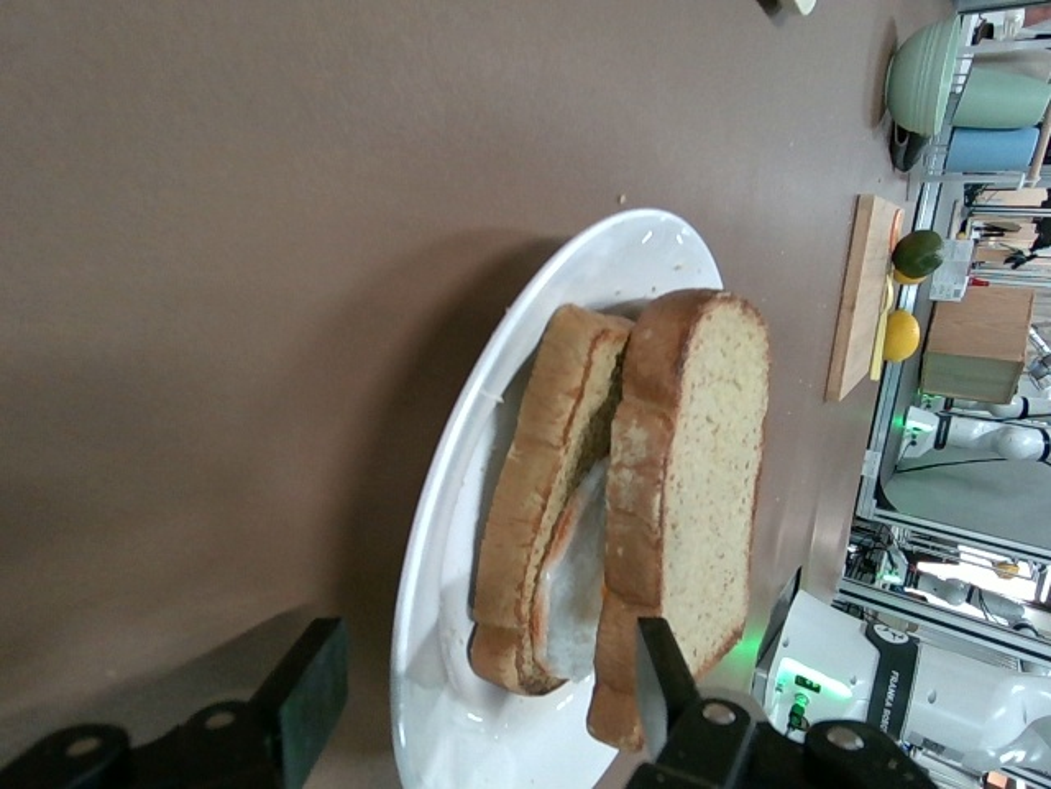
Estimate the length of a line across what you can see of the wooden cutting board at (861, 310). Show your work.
Physical size ≈ 23.3 cm
Edge pixels: (848, 393), (880, 199)
Size in pixels = √((880 - 848)² + (393 - 199)²) = 197 px
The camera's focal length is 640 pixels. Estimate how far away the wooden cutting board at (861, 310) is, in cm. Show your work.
Depth = focal length · physical size / size in pixels = 640 · 23.3 / 197 = 75.7 cm
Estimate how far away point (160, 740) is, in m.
0.11
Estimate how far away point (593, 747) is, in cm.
26.4
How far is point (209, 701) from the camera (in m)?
0.14
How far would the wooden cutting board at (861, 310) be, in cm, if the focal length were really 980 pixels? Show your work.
Depth = focal length · physical size / size in pixels = 980 · 23.3 / 197 = 115.9 cm
